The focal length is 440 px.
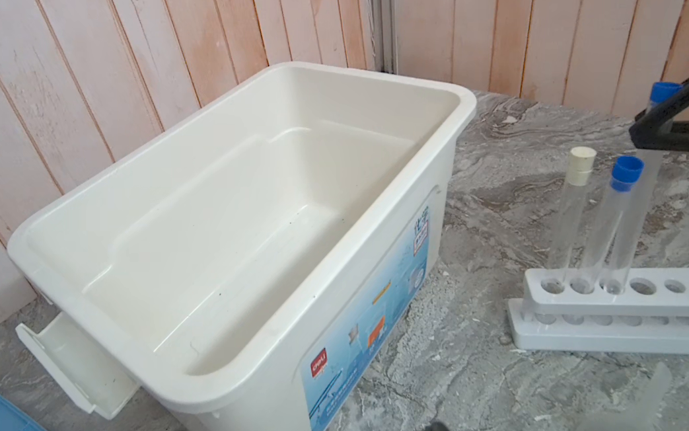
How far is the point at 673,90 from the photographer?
0.970 ft

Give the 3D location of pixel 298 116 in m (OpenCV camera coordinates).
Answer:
(-0.055, -0.107, 0.506)

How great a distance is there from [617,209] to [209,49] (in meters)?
0.51

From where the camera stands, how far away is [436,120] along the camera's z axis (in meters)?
0.41

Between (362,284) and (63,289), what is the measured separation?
0.19 metres

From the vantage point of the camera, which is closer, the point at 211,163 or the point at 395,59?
the point at 211,163

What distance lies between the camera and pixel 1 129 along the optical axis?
0.43 meters

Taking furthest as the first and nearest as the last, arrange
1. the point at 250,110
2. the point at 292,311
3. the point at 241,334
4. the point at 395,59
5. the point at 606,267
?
the point at 395,59
the point at 250,110
the point at 241,334
the point at 606,267
the point at 292,311

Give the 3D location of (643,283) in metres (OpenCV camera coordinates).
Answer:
(0.236, 0.050, 0.380)

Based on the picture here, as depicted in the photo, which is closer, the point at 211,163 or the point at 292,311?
the point at 292,311

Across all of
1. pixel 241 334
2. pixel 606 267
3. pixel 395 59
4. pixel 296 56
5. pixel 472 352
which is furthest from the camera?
pixel 395 59

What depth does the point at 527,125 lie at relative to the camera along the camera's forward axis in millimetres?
662

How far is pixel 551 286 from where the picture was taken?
1.278 feet

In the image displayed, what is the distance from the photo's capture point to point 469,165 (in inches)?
23.79

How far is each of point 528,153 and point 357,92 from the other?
0.28m

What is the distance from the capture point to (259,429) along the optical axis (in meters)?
0.26

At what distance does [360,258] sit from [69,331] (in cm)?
18.9

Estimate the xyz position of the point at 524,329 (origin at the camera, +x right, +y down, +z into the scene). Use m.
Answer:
(0.151, 0.090, 0.398)

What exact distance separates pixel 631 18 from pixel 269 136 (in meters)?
0.54

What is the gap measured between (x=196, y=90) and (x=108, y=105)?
0.13 meters

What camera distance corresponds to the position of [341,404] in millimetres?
358

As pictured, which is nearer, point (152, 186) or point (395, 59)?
point (152, 186)

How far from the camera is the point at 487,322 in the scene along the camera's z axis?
422 mm
